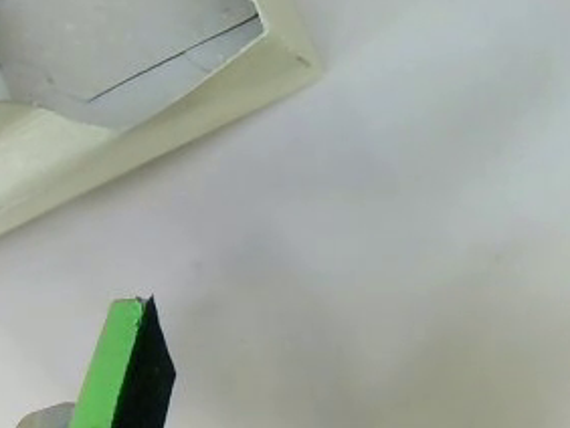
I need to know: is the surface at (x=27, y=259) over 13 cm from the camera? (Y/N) Y
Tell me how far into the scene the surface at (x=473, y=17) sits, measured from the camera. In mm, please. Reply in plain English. The range from the camera to the surface at (x=473, y=17) is 223 mm.
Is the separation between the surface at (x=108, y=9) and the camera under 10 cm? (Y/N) N
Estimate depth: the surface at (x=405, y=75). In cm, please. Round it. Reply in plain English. The depth of the surface at (x=405, y=75) is 23 cm.
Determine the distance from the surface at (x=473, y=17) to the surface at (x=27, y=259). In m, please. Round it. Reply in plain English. The straight-line distance between the surface at (x=473, y=17) and the surface at (x=27, y=259) is 0.18 m.
